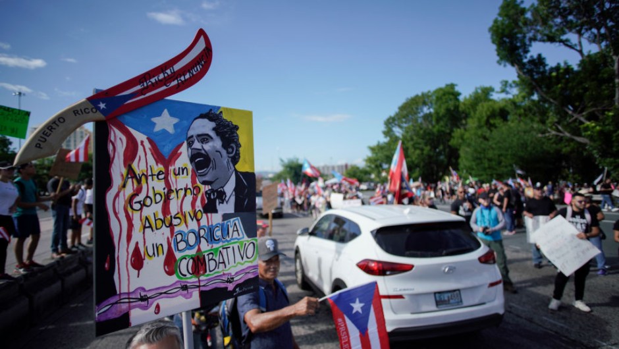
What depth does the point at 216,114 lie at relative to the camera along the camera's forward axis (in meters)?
2.00

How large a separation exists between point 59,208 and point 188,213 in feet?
22.4

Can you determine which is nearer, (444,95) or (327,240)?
(327,240)

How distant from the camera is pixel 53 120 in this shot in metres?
1.39

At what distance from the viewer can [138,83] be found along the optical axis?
1.66 metres

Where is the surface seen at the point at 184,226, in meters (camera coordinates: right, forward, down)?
(-0.70, 1.83, 0.29)

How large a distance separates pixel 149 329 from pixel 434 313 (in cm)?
296

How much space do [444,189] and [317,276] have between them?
105 ft

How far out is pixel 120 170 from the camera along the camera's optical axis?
5.42 ft

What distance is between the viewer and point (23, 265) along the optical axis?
543cm

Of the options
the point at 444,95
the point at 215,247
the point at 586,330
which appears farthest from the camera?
the point at 444,95

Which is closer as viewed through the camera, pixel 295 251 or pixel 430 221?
pixel 430 221

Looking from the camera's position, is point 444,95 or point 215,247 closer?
point 215,247

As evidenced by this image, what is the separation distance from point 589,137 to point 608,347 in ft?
40.8

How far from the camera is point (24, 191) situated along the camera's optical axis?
18.0 feet

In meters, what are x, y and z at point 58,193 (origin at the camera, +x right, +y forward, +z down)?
(-5.06, 6.57, 0.38)

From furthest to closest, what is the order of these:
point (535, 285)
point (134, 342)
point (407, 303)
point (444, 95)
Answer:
point (444, 95), point (535, 285), point (407, 303), point (134, 342)

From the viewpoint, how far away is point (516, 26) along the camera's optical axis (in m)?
15.4

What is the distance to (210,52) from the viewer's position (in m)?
1.82

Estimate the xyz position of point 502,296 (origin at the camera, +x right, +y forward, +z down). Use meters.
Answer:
(2.29, 3.86, 1.45)

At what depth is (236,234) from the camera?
203 centimetres

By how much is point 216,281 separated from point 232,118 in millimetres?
987

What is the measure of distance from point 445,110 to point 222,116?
156ft
